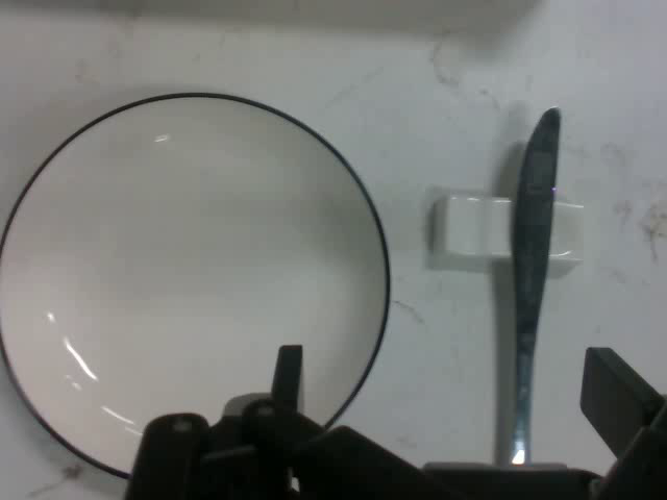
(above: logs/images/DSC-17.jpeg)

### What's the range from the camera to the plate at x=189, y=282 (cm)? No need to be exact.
31 cm

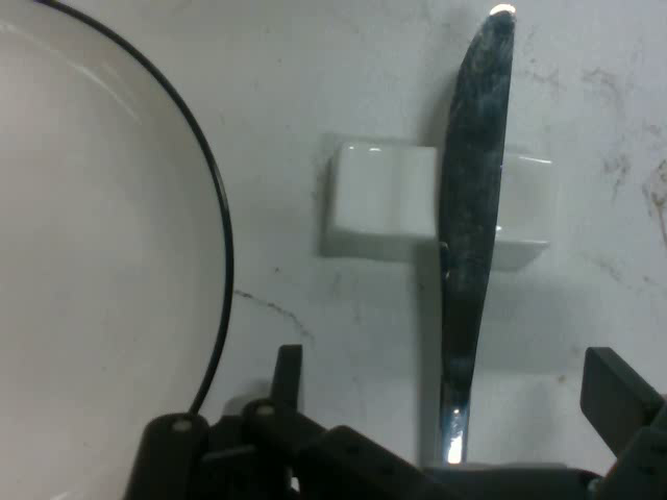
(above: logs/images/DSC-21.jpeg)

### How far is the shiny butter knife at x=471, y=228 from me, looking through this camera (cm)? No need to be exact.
19 cm

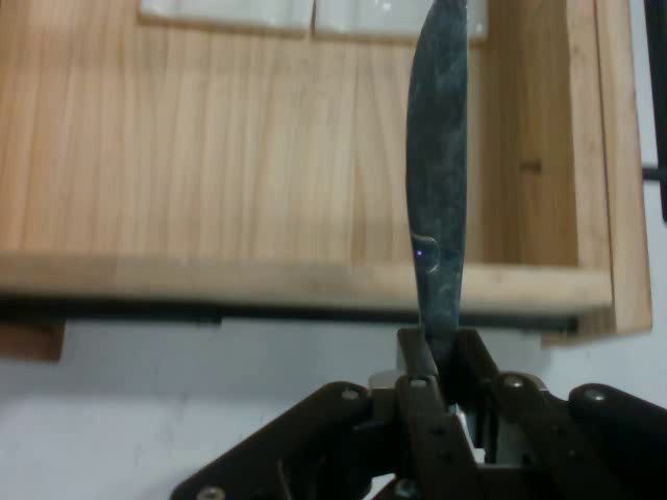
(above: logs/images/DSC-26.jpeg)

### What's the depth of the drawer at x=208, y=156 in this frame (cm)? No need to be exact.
41 cm

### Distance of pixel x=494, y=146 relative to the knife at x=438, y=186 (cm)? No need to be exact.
26 cm

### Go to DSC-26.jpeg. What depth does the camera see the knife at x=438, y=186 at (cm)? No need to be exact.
17 cm

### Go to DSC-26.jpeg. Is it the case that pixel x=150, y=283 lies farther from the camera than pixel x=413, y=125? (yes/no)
Yes

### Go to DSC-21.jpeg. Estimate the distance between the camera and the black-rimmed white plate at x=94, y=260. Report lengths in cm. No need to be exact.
21 cm

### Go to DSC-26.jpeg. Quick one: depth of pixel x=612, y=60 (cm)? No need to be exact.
32 cm

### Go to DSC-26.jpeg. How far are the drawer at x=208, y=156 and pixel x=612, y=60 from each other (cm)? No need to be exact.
24 cm

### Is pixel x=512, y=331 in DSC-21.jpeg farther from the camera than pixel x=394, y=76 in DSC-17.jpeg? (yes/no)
No

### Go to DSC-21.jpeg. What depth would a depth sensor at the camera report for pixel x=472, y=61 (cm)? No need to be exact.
19 cm

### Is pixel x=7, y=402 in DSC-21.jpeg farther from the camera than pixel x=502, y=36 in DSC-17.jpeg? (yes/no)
No

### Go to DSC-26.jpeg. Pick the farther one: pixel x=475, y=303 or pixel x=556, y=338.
Pixel x=556, y=338

